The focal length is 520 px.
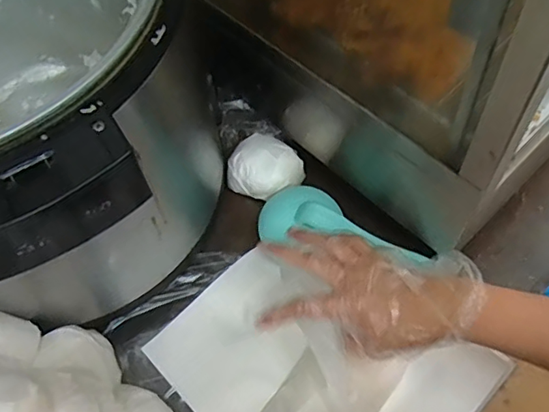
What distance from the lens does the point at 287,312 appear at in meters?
0.435

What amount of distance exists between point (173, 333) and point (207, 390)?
7.1 cm

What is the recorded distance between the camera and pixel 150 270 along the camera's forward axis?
554mm

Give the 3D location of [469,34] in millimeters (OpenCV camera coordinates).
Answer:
(131, -115, 351)

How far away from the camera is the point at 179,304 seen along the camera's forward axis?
591mm

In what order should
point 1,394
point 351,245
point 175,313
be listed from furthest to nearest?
point 175,313
point 351,245
point 1,394

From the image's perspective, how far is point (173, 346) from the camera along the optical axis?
1.824 feet

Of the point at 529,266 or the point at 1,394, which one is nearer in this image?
the point at 1,394

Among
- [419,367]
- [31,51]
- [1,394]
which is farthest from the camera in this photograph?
[31,51]

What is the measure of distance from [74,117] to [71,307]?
25.3 centimetres

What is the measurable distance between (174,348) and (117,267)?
10.6cm

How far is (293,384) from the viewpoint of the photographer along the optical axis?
502 millimetres

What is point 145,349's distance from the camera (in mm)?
555

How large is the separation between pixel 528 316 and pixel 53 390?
347 mm

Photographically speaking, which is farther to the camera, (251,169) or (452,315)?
(251,169)

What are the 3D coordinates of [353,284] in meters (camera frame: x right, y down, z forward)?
(0.064, 0.064, 0.428)

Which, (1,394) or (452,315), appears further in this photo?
(452,315)

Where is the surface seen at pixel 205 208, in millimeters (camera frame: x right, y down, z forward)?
(-78, 3, 586)

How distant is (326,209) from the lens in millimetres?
556

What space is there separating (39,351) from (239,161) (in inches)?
11.61

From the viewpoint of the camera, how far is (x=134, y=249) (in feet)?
1.746

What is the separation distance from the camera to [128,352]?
567 millimetres

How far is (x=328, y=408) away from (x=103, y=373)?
0.208 metres
